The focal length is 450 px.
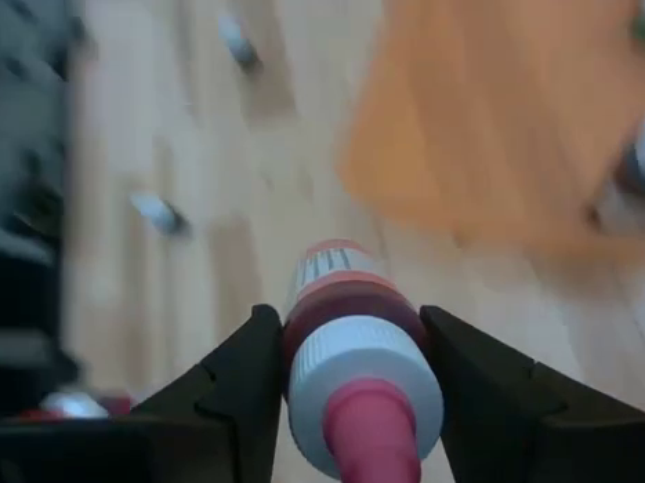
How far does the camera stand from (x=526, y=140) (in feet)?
0.983

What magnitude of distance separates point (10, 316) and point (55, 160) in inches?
6.13

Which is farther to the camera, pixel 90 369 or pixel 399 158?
pixel 90 369

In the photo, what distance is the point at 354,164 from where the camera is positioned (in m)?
0.335

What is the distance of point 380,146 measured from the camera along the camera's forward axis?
33.2 cm

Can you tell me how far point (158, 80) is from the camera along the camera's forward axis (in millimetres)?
432

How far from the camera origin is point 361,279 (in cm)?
9.8

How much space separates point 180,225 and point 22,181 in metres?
0.148

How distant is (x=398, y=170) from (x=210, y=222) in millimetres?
153

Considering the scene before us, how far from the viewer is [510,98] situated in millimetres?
312

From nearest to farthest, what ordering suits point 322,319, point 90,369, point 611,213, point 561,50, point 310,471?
1. point 322,319
2. point 611,213
3. point 310,471
4. point 561,50
5. point 90,369

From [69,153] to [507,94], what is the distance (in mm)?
402

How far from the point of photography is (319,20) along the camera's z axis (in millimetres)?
390

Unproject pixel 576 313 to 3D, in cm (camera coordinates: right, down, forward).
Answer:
(14.6, 4.2, 26.0)

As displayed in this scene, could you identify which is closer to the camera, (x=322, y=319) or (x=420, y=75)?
(x=322, y=319)

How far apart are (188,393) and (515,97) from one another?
31.4cm

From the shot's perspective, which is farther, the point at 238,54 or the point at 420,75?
the point at 238,54

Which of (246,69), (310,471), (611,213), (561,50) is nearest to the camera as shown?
(611,213)

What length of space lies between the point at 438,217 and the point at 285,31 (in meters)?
0.225

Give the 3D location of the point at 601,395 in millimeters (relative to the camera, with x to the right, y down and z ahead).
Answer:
(40, 22, 64)

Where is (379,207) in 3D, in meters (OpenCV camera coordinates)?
(0.040, -0.024, 0.318)

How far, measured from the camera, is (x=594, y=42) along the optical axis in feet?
1.003

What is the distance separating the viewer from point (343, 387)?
0.245ft
